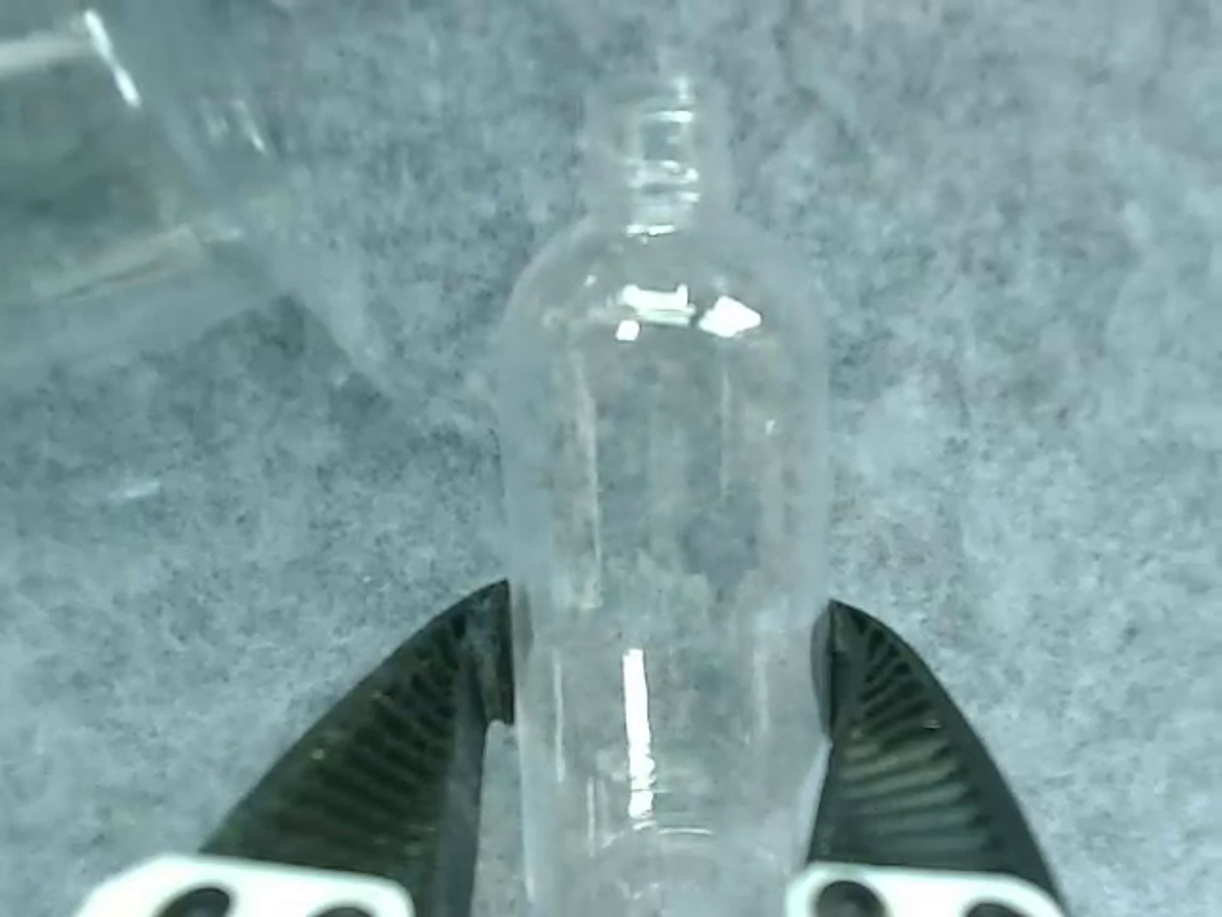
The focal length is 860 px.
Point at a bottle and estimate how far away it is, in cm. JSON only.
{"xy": [663, 396], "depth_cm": 11.7}
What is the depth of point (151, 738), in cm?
13.5
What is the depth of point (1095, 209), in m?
0.126
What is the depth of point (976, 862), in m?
0.077
